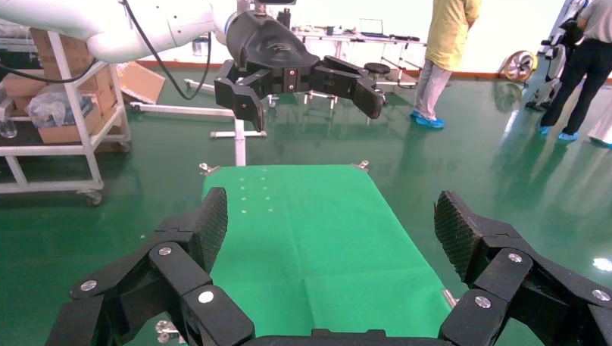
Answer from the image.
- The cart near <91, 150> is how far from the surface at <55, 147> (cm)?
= 18.9
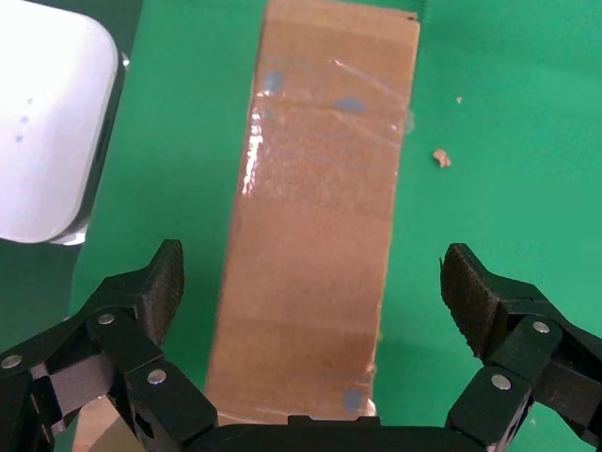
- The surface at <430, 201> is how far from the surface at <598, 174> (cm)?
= 16.8
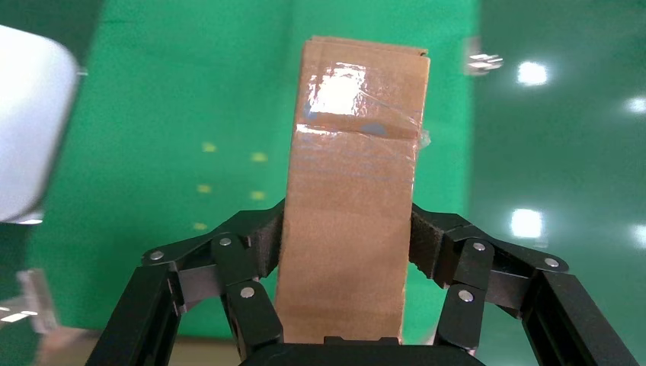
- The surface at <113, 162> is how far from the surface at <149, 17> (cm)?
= 23.8
